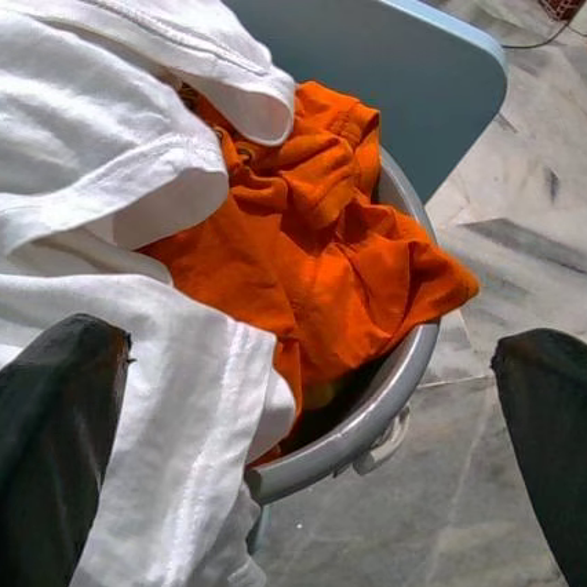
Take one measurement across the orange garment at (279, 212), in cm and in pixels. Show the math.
True span ≈ 16.0 cm
Edge pixels: (209, 104), (373, 357)
Span in the image = √((373 − 209)² + (357 − 104)²) = 302 px
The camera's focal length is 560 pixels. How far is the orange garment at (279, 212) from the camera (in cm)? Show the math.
Distance = focal length × true span / span in the image = 560 × 16.0 / 302 = 29.7 cm
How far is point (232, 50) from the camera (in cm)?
27.3
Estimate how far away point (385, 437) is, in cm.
28.7
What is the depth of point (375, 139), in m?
0.37
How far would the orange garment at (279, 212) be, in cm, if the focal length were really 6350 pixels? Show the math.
Distance = focal length × true span / span in the image = 6350 × 16.0 / 302 = 336.4 cm
